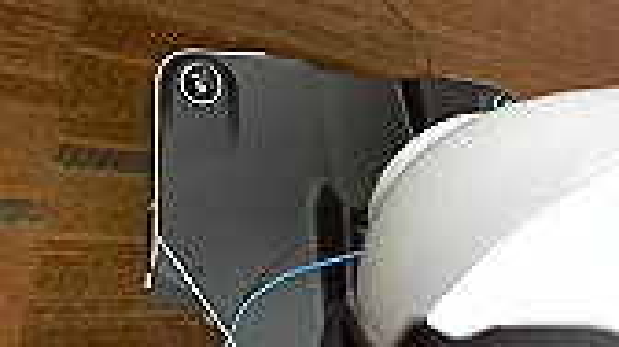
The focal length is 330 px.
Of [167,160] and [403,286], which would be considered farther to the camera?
[167,160]

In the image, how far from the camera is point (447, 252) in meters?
0.138

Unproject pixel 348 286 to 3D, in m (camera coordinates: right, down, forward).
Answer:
(0.047, 0.135, 0.402)

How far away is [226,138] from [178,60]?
12.0cm

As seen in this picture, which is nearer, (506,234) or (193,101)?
(506,234)

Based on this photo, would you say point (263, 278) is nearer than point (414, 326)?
No

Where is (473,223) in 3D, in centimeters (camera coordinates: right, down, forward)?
(6.7, 2.0, 13.6)

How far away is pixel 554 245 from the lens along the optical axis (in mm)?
128

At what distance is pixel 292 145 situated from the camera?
0.464 meters

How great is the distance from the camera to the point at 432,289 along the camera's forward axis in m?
0.138

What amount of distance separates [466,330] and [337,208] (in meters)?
0.299

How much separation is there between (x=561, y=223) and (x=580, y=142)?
3.6 cm

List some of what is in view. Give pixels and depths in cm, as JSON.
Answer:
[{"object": "whitish bowl", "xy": [499, 223], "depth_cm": 13.0}]

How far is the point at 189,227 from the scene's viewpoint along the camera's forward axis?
397mm

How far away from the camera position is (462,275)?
13.1cm

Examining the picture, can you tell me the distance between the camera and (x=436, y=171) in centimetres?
16.5

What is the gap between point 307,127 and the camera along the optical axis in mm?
479

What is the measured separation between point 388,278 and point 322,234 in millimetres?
273
